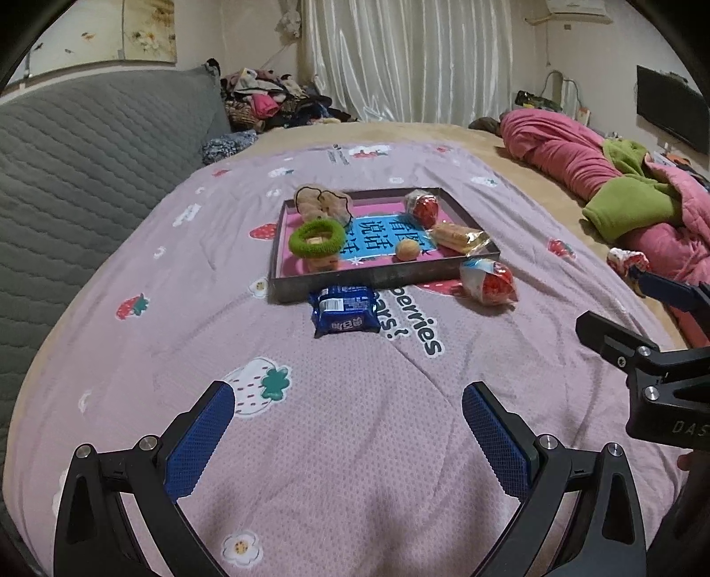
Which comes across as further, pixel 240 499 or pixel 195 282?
pixel 195 282

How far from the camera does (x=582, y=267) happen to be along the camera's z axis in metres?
0.329

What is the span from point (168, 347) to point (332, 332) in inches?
7.59

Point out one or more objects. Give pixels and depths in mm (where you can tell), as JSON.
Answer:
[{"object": "grey quilted headboard", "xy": [89, 155]}, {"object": "shallow dark tray", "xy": [377, 272], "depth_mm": 321}, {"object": "red wrapped ball", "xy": [424, 207], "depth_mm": 402}, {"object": "green hair ring", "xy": [316, 237]}, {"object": "blue biscuit pack", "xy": [346, 310], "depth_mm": 283}, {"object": "plush toy", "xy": [321, 202], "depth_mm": 432}]

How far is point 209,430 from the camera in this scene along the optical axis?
8.4 centimetres

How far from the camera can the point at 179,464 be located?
60mm

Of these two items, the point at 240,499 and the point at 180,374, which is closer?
the point at 240,499

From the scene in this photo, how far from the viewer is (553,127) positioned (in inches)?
23.28

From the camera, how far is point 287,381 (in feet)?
0.784

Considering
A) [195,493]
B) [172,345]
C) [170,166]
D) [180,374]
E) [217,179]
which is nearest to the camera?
[195,493]

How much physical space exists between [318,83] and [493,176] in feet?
6.967

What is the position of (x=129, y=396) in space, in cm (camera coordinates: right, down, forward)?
(-24.0, 9.9, 21.3)

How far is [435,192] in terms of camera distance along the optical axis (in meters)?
0.486

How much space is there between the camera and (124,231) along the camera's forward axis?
1.762 ft

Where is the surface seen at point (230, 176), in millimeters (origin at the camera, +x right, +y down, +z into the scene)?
(-346, -367, 672)

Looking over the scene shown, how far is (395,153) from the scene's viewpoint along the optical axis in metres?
0.713

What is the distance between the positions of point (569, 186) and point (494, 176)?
12.07 inches

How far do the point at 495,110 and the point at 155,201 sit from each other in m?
3.219
